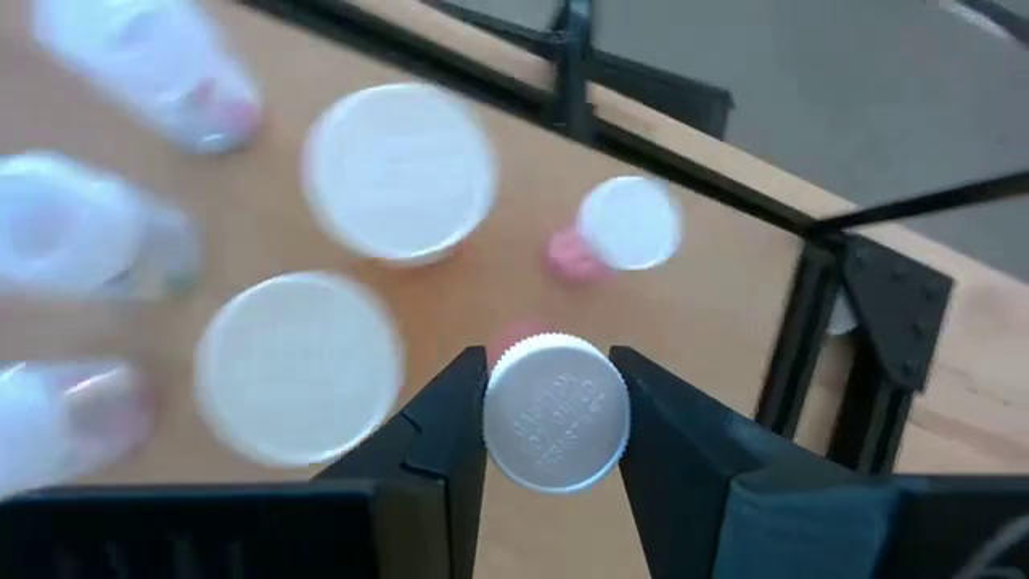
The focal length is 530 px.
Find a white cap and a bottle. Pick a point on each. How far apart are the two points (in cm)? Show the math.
White cap: at (555, 404), depth ~ 9.3 cm
Bottle: at (140, 45), depth ~ 12.9 cm
Gap in the image plane ~ 12.9 cm
Depth gap = 12.9 - 9.3 = 3.6 cm
Straight-line distance = sqrt(gap in the image plane**2 + depth gap**2) = sqrt(12.9**2 + 3.6**2) = 13.4 cm
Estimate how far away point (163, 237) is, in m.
0.16
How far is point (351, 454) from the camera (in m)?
0.06
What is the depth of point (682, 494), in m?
0.07
